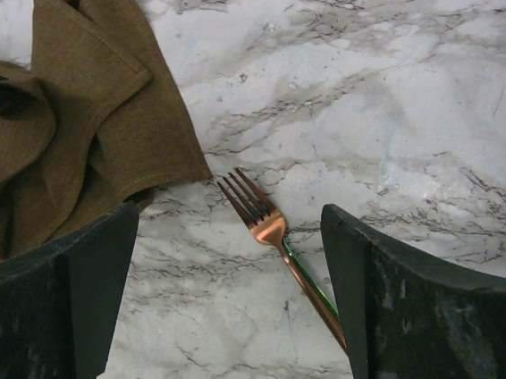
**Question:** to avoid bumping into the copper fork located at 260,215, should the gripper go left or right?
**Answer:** Left.

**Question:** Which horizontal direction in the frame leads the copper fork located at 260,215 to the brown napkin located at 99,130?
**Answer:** Left.

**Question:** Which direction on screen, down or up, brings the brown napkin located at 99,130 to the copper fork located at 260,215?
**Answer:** Down.

